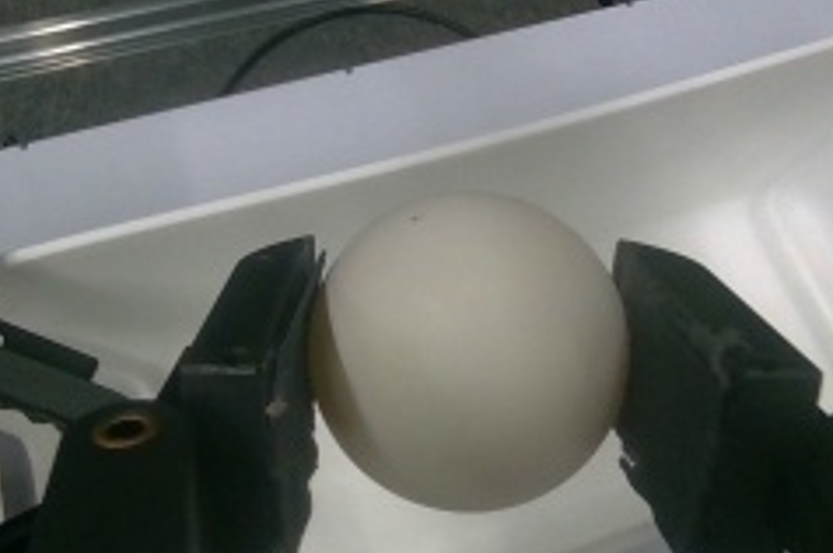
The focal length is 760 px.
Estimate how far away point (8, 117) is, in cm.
110.0
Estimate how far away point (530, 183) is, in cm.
20.7
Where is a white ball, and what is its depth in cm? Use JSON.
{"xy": [467, 323], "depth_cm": 8.3}
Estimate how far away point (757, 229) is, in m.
0.28
